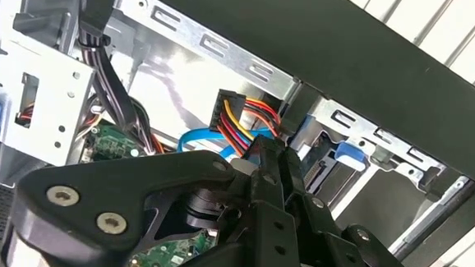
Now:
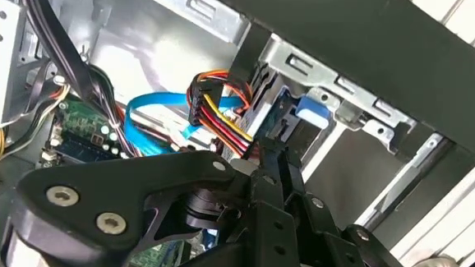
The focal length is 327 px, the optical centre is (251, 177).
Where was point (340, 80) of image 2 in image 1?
[379, 131]
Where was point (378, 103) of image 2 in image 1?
[412, 151]
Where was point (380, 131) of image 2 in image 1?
[411, 171]
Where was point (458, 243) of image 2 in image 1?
[468, 256]
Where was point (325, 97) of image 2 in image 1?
[362, 143]
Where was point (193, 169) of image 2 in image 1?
on the gripper
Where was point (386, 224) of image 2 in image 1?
[414, 255]
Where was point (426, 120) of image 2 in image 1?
[455, 165]
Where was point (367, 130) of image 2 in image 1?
[399, 170]
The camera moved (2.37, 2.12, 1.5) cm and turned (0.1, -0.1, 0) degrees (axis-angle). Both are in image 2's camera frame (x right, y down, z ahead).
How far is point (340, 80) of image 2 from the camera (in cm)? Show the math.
In image 1: (379, 131)
Lens distortion: small
With the camera's turn undone = (379, 131) rotated by (-0.1, 0.1, 0) degrees = (380, 132)
Shift in y = 132 - 80 = 52 px
Pixels from centre = 132 - 177 = -45 px
Depth = (focal length × move down - pixels from centre × move ahead) / shift = (327 × 2.12 - (-45) × 1.5) / 52 = (693.24 - (-67.5)) / 52 = 760.74 / 52 = 14.6 cm
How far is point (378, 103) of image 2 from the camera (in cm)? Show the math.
In image 1: (412, 151)
Lens distortion: small
With the camera's turn undone = (412, 151) rotated by (-0.1, 0.1, 0) degrees = (413, 152)
Shift in y = 152 - 103 = 49 px
Pixels from centre = 152 - 177 = -25 px
Depth = (focal length × move down - pixels from centre × move ahead) / shift = (327 × 2.12 - (-25) × 1.5) / 49 = (693.24 - (-37.5)) / 49 = 730.74 / 49 = 14.9 cm
